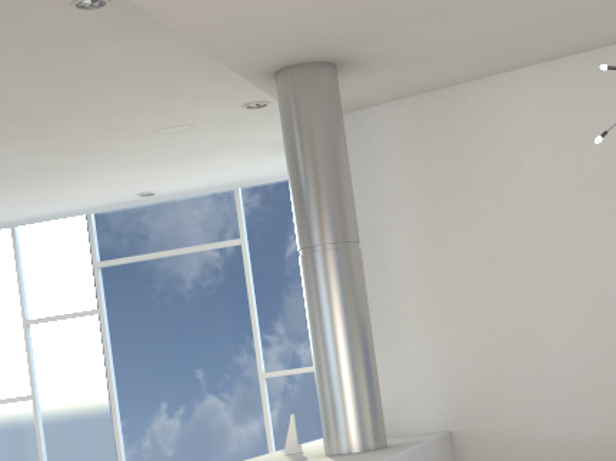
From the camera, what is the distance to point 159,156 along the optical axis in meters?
6.72

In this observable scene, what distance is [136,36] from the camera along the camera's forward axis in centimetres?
459

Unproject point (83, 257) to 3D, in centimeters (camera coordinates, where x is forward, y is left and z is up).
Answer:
(828, 146, -18)

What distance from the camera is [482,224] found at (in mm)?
4988

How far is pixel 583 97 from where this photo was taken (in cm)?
481

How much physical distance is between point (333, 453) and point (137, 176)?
10.7ft

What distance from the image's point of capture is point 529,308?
487cm

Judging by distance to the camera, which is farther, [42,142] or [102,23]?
[42,142]

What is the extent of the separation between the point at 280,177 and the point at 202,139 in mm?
1460

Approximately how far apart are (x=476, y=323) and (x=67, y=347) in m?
3.98

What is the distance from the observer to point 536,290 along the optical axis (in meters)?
4.86

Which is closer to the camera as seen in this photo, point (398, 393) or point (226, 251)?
point (398, 393)

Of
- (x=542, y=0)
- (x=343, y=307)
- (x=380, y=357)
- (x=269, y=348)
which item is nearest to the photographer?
(x=542, y=0)

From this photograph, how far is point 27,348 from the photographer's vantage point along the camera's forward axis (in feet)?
27.2

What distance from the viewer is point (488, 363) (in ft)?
16.2

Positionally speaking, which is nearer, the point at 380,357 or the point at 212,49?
the point at 212,49

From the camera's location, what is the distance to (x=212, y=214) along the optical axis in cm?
809

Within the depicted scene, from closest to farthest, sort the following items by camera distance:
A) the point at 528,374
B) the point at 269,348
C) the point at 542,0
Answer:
1. the point at 542,0
2. the point at 528,374
3. the point at 269,348

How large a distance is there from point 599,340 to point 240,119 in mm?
2191

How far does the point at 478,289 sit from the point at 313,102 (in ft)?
3.58

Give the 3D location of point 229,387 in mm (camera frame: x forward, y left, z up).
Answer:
(7962, 497, -994)

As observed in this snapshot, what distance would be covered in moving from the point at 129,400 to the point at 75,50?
3.88 m

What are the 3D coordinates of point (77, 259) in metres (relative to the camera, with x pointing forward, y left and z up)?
(8.29, 1.50, -0.19)
